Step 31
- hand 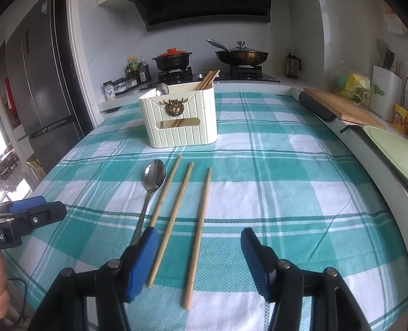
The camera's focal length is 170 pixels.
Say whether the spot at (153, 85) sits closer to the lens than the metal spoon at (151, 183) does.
no
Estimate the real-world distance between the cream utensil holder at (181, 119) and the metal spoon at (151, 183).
15 centimeters
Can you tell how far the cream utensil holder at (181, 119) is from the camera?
35 centimeters
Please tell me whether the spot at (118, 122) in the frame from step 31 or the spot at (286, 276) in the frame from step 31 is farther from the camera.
the spot at (118, 122) in the frame from step 31
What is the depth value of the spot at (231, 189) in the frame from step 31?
27 centimeters
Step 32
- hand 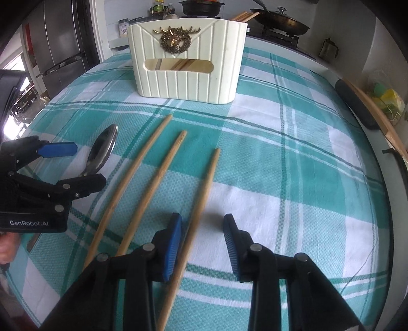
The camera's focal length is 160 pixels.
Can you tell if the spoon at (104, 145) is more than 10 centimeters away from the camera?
yes
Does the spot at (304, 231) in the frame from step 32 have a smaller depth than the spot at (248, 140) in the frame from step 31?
yes
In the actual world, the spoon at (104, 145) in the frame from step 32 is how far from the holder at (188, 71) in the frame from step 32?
14 centimeters
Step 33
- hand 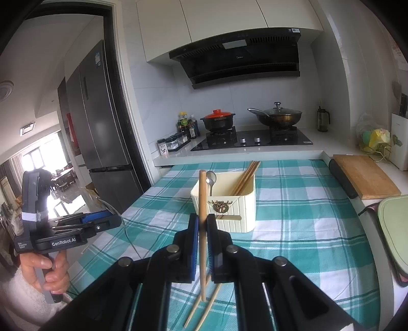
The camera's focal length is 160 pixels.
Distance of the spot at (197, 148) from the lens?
101 centimeters
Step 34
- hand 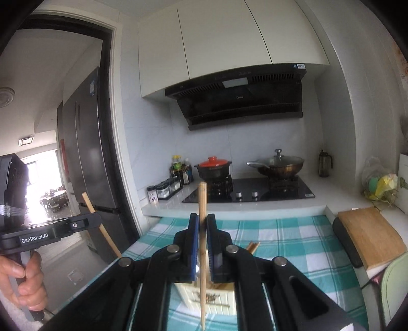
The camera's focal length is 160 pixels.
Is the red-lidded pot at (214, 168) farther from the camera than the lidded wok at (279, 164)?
yes
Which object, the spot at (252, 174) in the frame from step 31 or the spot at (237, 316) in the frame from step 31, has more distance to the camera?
the spot at (252, 174) in the frame from step 31
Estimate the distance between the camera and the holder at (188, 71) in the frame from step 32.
17 centimeters
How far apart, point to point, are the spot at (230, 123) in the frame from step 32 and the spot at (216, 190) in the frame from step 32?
9 centimeters
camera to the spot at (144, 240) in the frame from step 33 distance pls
44 centimeters
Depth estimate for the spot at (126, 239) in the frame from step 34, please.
99 centimeters
